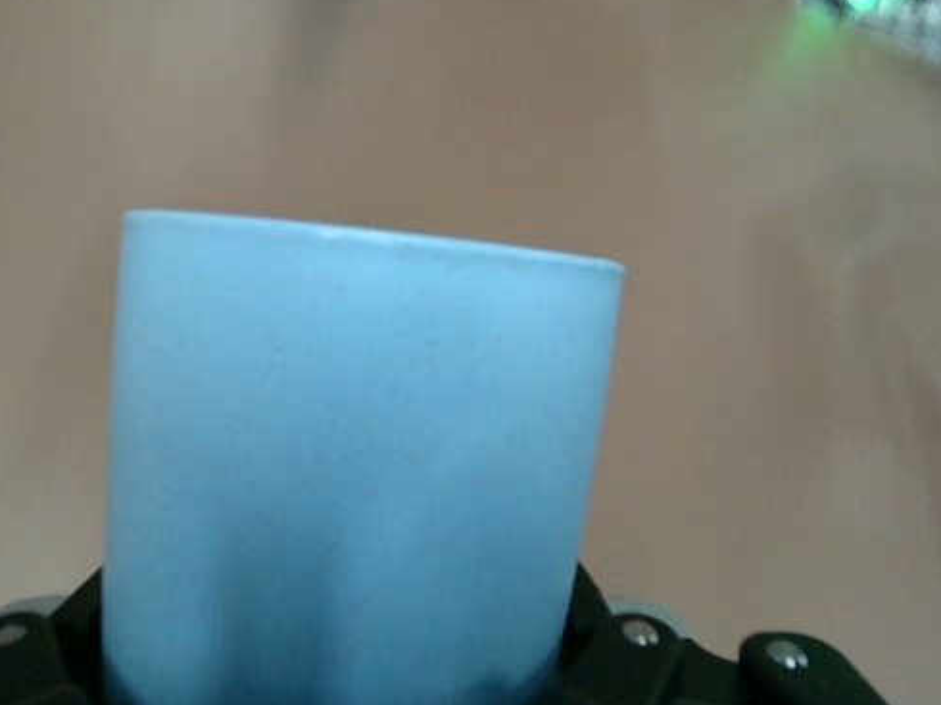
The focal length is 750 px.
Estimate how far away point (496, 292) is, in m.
0.091
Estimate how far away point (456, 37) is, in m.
0.643
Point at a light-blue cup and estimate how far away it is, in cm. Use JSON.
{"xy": [358, 413], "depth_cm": 8.8}
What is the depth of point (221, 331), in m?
0.088
